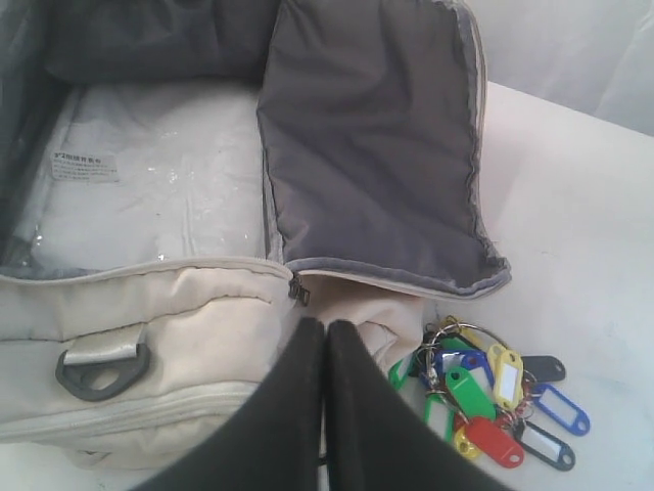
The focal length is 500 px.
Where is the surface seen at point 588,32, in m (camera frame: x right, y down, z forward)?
(0.331, -0.242, 0.643)

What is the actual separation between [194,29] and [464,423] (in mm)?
395

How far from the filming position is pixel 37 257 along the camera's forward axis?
365 millimetres

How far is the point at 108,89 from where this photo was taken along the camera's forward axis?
1.579ft

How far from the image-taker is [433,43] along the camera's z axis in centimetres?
47.2

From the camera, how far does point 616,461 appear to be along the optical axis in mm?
382

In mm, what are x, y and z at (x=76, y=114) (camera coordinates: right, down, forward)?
(-225, -99, 457)

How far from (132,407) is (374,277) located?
6.46 inches

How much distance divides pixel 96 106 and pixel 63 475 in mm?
306

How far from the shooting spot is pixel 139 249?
1.293 feet

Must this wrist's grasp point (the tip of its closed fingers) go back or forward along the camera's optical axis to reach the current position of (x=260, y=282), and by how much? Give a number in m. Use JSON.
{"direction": "forward", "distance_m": 0.169}

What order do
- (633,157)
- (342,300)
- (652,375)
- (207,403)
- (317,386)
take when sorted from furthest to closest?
(633,157), (652,375), (342,300), (207,403), (317,386)

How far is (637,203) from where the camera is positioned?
54.5 centimetres

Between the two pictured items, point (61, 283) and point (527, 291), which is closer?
point (61, 283)

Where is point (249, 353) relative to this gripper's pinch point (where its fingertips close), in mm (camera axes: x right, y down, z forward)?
(-39, 35, 142)

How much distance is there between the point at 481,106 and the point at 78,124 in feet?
1.226

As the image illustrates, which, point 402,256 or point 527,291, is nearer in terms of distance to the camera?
point 402,256

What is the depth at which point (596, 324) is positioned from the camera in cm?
45.3

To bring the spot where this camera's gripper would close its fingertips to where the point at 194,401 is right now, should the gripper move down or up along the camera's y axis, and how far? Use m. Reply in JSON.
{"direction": "down", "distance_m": 0.059}

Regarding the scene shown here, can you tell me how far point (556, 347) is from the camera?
1.436 ft

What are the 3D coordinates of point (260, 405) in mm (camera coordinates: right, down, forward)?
(-10, 28, 79)

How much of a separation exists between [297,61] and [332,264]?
219 millimetres

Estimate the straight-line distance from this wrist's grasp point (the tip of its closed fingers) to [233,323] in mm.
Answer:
161

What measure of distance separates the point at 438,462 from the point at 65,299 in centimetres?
27.8

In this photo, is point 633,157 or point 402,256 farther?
point 633,157

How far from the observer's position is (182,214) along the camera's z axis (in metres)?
0.420

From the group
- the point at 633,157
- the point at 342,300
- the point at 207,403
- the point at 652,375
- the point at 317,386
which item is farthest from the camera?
the point at 633,157
